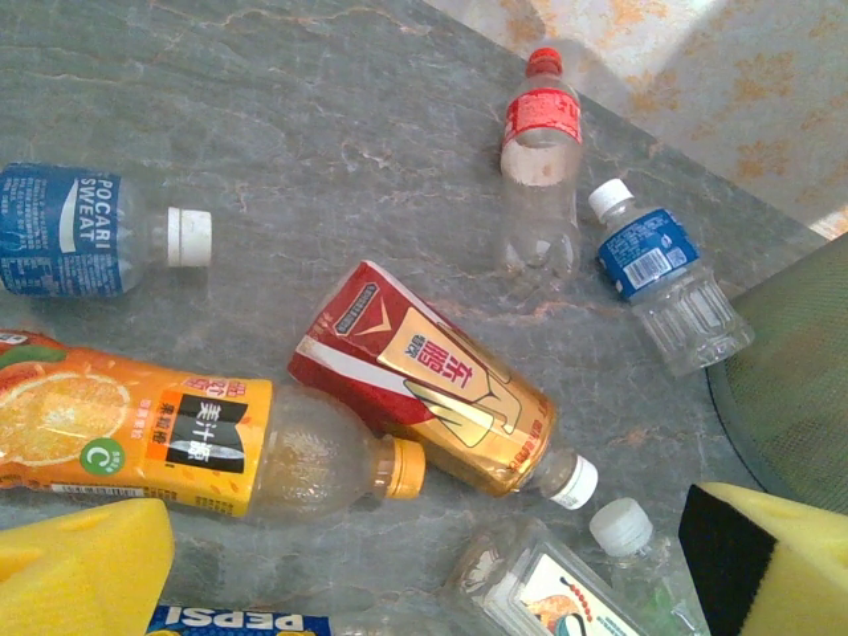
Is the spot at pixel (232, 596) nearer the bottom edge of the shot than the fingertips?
yes

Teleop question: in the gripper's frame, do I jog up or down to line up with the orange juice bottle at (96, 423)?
down

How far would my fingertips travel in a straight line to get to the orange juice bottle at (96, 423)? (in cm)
~16.8 cm

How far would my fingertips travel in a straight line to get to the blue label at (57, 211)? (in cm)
~22.7 cm

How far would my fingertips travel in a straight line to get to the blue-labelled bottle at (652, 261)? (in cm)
~34.3 cm

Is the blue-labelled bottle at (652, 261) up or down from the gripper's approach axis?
down

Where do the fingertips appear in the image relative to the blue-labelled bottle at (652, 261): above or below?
below

